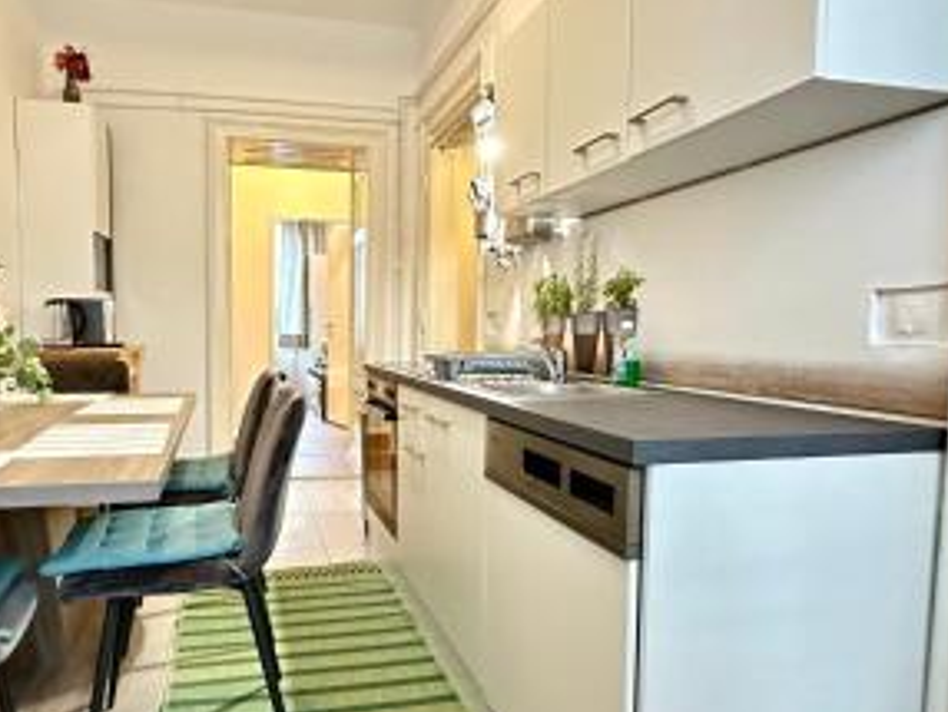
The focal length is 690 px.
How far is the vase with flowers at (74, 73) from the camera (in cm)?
367.2
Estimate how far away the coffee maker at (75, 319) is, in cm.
367.8
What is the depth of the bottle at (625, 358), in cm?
208.1
